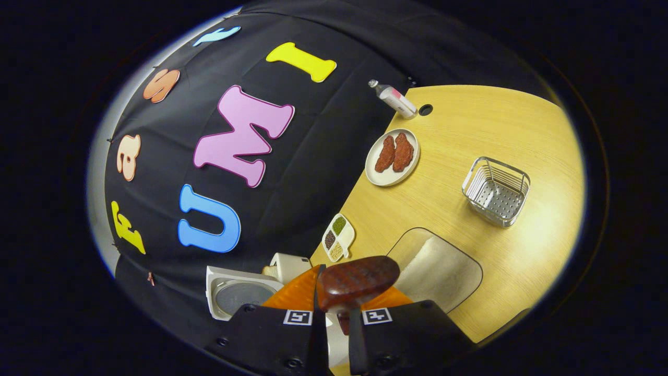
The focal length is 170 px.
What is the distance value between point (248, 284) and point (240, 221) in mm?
356

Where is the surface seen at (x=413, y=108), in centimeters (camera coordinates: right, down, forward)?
(25.0, -30.6, 43.2)

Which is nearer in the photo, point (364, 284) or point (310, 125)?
point (364, 284)

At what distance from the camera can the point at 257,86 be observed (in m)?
0.469

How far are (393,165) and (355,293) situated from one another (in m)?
0.467

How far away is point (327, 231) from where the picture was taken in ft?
2.127

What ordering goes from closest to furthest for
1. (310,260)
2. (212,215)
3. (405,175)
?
1. (405,175)
2. (212,215)
3. (310,260)

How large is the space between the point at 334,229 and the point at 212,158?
0.563 m

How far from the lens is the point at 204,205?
0.529m

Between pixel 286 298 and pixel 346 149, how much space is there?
0.655 metres

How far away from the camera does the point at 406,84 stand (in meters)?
0.671

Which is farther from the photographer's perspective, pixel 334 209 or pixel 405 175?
pixel 334 209

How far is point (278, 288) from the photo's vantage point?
38.7cm

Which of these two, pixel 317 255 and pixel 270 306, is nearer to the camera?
pixel 270 306

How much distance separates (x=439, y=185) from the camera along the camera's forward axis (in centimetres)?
33.6

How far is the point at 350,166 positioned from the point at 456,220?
0.502m

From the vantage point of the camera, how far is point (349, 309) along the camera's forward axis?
0.240ft

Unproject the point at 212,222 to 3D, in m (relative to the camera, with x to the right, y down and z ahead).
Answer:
(-0.522, 0.146, 0.560)

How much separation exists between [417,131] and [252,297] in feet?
2.442

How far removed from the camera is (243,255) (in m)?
0.662

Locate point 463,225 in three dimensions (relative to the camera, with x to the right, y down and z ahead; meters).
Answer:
(0.251, 0.074, 0.250)

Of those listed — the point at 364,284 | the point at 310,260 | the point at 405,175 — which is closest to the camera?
the point at 364,284

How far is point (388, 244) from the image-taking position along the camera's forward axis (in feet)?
1.321
